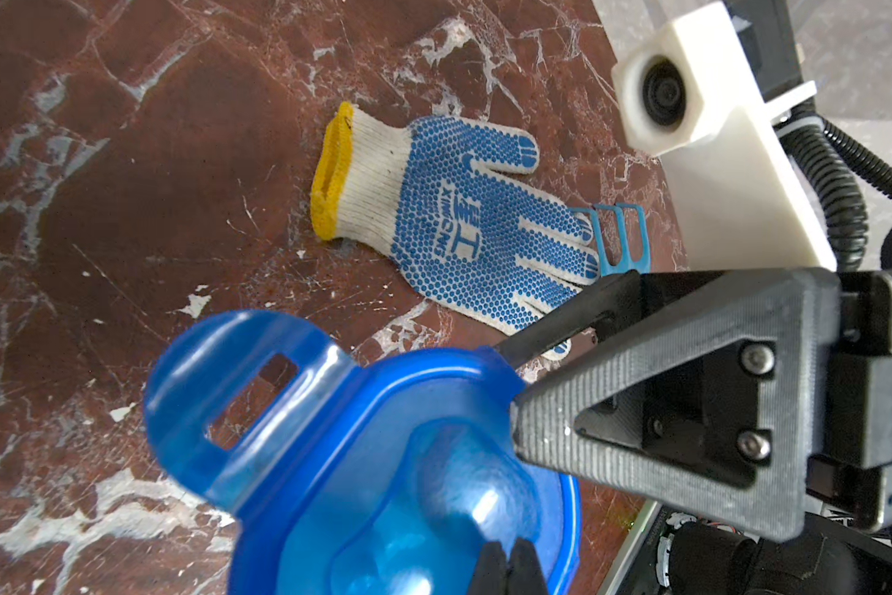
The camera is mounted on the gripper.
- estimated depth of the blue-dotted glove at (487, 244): 28.0 centimeters
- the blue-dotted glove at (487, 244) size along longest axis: 21.8 centimeters
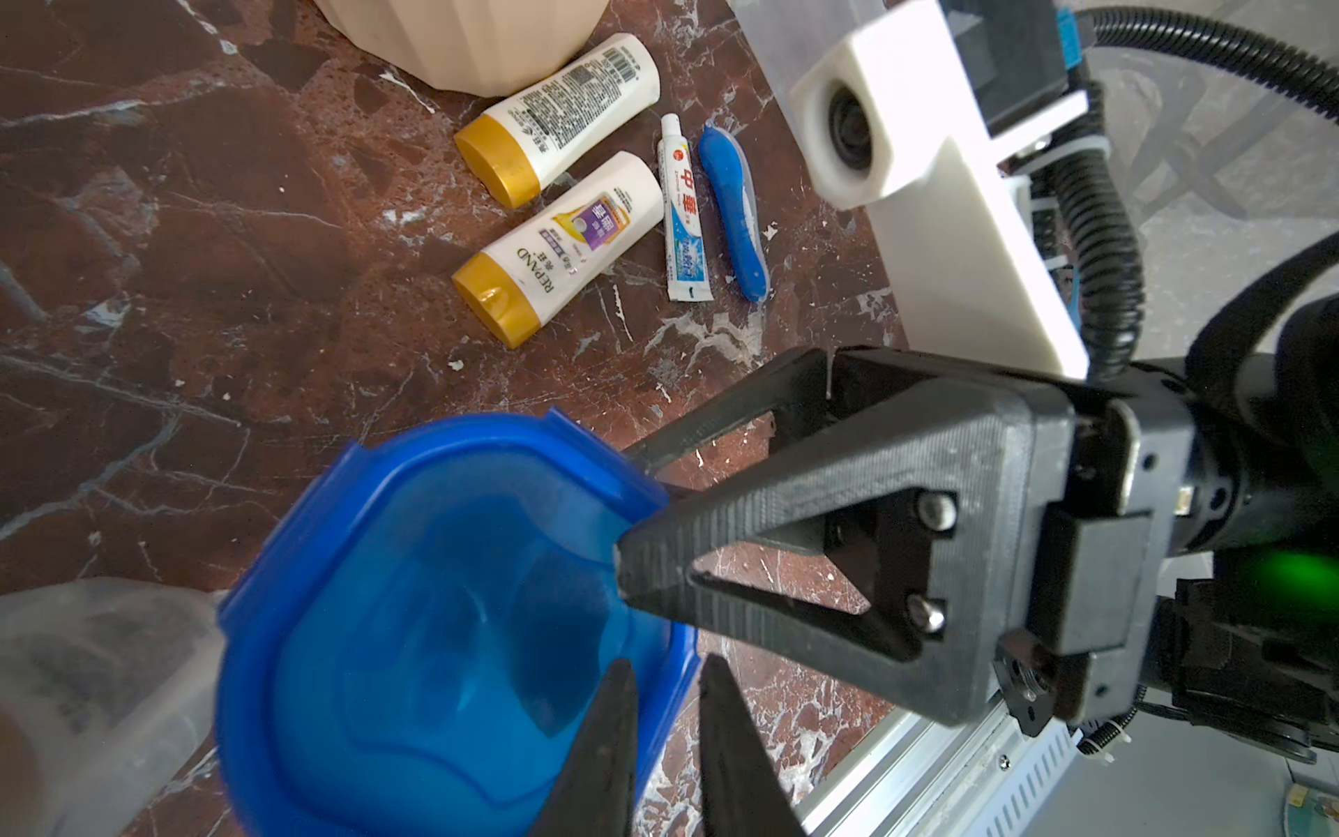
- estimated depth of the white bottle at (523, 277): 22.4 centimeters
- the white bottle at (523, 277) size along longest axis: 12.0 centimeters
